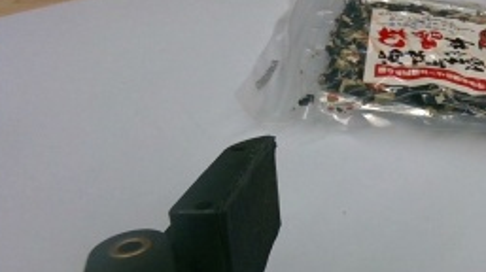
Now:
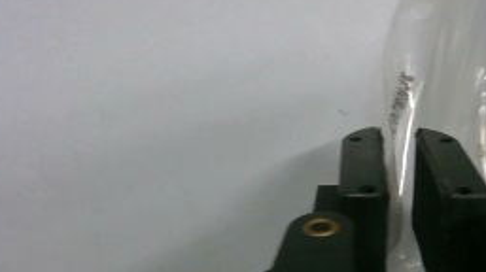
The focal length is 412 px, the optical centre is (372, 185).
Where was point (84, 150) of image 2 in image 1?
[150, 105]
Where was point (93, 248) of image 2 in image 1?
[160, 129]
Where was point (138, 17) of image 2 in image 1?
[159, 64]
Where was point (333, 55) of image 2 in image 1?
[242, 60]
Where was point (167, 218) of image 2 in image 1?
[184, 118]
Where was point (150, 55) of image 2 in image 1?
[166, 75]
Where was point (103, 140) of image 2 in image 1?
[156, 102]
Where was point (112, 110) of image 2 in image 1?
[157, 93]
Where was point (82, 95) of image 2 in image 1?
[145, 91]
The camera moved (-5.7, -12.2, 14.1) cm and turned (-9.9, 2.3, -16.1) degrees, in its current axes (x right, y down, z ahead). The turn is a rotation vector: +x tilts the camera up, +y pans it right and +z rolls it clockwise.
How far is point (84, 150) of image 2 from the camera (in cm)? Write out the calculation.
In image 1: (150, 105)
Lens distortion: small
Without the rotation = (150, 105) rotated by (9.9, -2.3, 16.1) degrees = (157, -42)
Disparity in y = -42 - 150 = -192 px
Pixels from centre = -42 - 185 = -227 px
Depth = (focal length * move down - pixels from centre * move ahead) / disparity = (412 * (-12.2) - (-227) * 14.1) / (-192) = (-5026.4 - (-3200.7)) / (-192) = -1825.7 / (-192) = 9.5 cm
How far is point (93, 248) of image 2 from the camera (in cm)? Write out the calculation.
In image 1: (160, 129)
Lens distortion: small
Without the rotation = (160, 129) rotated by (9.9, -2.3, 16.1) degrees = (163, -12)
Disparity in y = -12 - 248 = -260 px
Pixels from centre = -12 - 185 = -197 px
Depth = (focal length * move down - pixels from centre * move ahead) / disparity = (412 * (-12.2) - (-197) * 14.1) / (-260) = (-5026.4 - (-2777.7)) / (-260) = -2248.7 / (-260) = 8.6 cm
